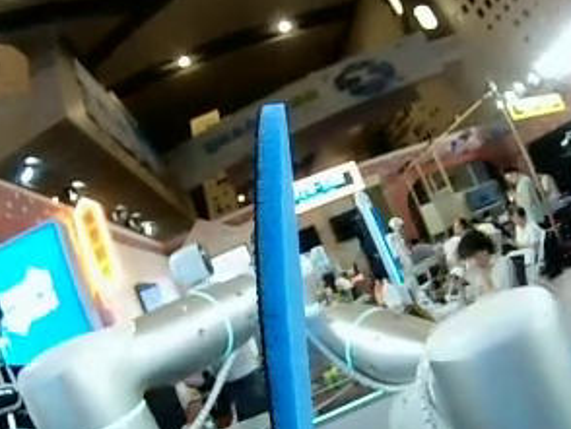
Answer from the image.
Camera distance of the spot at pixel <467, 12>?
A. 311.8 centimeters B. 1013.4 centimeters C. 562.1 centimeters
C
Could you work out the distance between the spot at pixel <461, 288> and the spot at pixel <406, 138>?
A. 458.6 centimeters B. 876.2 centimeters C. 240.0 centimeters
A
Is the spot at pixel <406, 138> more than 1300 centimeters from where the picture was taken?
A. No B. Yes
A
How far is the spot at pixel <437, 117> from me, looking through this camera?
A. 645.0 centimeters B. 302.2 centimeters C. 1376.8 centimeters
A
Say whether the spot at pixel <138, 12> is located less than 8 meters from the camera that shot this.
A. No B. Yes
B
